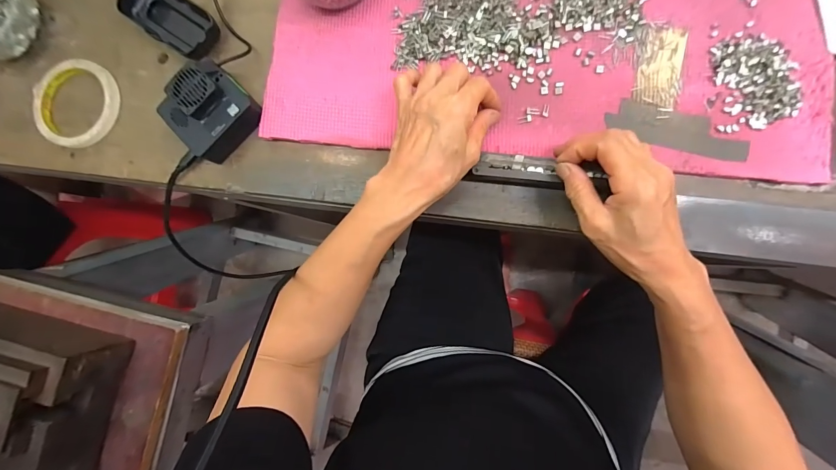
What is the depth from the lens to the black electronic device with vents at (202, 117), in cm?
36.0
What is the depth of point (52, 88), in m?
0.390
